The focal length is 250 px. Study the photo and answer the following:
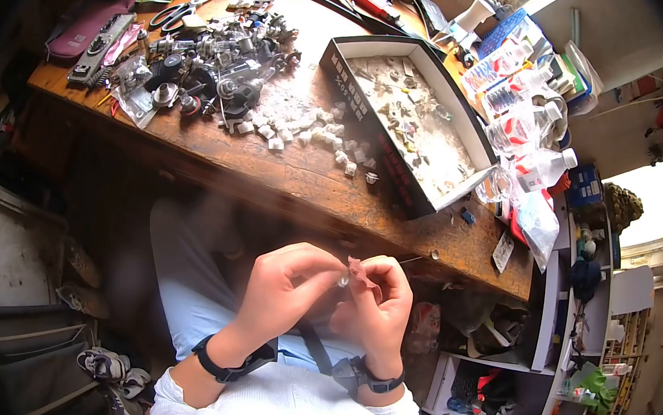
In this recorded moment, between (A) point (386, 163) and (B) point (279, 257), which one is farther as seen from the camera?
(A) point (386, 163)

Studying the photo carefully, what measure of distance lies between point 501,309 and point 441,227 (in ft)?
4.246

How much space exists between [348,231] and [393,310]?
0.193 m

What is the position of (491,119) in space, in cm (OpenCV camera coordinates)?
(44.5, -25.4, 56.0)

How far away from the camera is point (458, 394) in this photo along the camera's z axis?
1111 mm

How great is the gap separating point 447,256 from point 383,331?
0.208 metres

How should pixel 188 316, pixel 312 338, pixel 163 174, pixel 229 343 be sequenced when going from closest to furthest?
1. pixel 229 343
2. pixel 163 174
3. pixel 188 316
4. pixel 312 338

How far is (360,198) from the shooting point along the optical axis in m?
0.344

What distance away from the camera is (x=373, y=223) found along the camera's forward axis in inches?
13.57

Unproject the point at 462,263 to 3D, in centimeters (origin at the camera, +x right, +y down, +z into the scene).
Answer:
(23.5, 9.9, 39.5)

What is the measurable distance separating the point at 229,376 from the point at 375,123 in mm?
378

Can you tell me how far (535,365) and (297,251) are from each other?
1.276 m

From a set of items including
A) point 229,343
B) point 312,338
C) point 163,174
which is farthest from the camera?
point 312,338

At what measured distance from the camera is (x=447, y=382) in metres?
1.157

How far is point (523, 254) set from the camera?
0.494m

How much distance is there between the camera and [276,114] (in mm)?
327

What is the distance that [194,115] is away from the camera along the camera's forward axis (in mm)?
286

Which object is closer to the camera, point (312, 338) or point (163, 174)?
point (163, 174)

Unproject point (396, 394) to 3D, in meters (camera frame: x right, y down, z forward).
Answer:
(0.099, 0.288, 0.294)

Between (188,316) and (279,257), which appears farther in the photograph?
(188,316)

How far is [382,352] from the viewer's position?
25.0 cm

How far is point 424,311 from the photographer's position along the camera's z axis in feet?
3.926

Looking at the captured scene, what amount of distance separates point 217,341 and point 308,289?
0.410 feet
